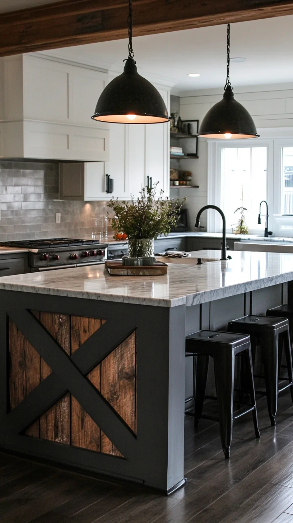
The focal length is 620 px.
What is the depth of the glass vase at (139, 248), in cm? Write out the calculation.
Edges: (128, 248), (153, 248)
True size ≈ 16.1 cm
Size in pixels = 153 − 128 = 25 px
Distance = focal length × true size ÷ size in pixels = 620 × 16.1 ÷ 25 = 399.3 cm
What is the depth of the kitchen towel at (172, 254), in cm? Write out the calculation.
Edges: (155, 254), (190, 256)
True size ≈ 29.1 cm
Size in pixels = √((190 − 155)² + (256 − 254)²) = 35 px
Distance = focal length × true size ÷ size in pixels = 620 × 29.1 ÷ 35 = 515.5 cm
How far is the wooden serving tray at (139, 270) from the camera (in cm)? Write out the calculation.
Edges: (105, 268), (167, 268)
True size ≈ 37.5 cm
Size in pixels = 167 − 105 = 62 px
Distance = focal length × true size ÷ size in pixels = 620 × 37.5 ÷ 62 = 375.0 cm
